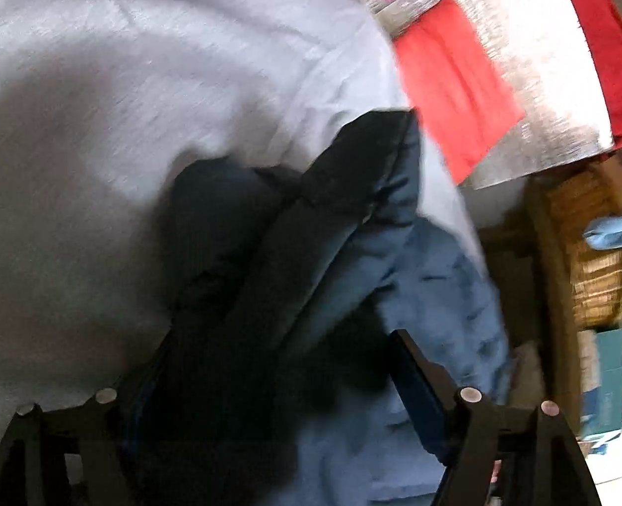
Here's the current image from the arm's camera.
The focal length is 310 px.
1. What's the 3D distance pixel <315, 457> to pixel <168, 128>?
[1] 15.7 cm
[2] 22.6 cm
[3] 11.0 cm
1
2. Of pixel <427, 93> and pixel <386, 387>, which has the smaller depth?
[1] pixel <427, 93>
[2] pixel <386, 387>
2
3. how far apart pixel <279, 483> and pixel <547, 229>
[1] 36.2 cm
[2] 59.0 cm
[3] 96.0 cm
3
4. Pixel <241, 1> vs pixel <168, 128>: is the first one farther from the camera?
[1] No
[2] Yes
2
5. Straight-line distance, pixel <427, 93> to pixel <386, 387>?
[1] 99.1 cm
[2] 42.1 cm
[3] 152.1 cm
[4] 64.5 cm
4
